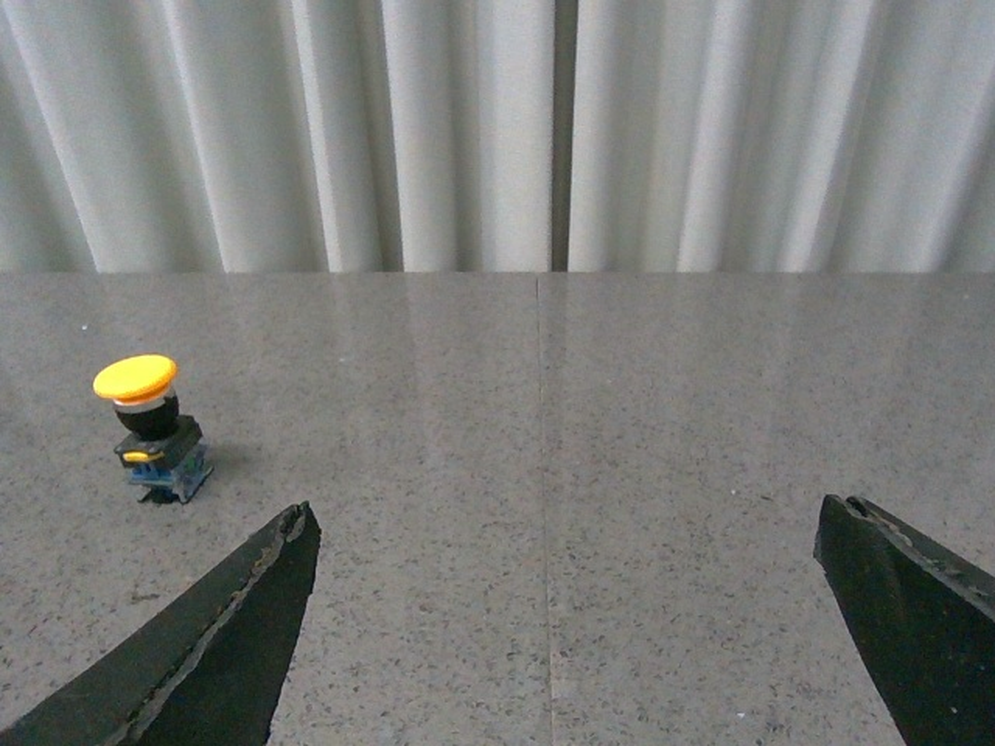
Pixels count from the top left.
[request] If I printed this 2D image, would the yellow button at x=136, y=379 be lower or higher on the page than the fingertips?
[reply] In the 2D image, the yellow button at x=136, y=379 appears higher than the fingertips.
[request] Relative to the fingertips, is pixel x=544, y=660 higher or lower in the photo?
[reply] In the photo, pixel x=544, y=660 appears lower than the fingertips.
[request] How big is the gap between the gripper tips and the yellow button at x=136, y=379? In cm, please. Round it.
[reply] Close to 29 cm.
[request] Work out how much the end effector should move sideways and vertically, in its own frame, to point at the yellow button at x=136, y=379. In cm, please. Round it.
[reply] It's 20 cm to the left and 9 cm down.
